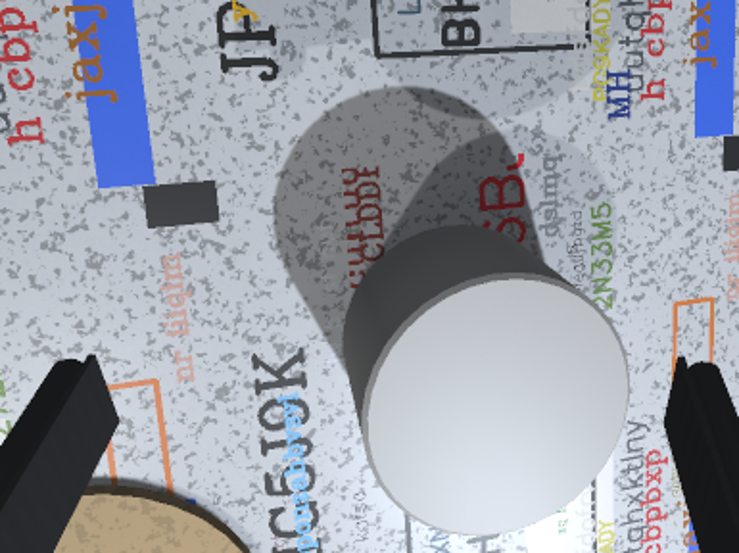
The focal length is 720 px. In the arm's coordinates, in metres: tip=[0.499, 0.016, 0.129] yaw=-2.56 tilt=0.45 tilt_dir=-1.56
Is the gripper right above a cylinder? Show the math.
Cylinder: pixel (480, 381)
Where the gripper would land: (335, 230)
Error right in the image ≈ 0.025 m
Error up in the image ≈ -0.022 m
Image right, in the arm's axes = (cos(yaw), sin(yaw)) = (cos(-2.56), sin(-2.56)) = (-0.836, -0.549)
Image up, in the arm's axes = (-sin(yaw), cos(yaw)) = (0.549, -0.836)
Move = error right × image right + error up × image up = 0.025 × (-0.836, -0.549) + (-0.022) × (0.549, -0.836) = (-0.033, 0.005) m
Goal = tip + move = (0.499, 0.016) + (-0.033, 0.005) = (0.466, 0.021) m
Distance to move = √((-0.033)² + 0.005²) = 0.033 m
Lined up (within 0.02 m)? 0.033 ≥ 0.02, so no
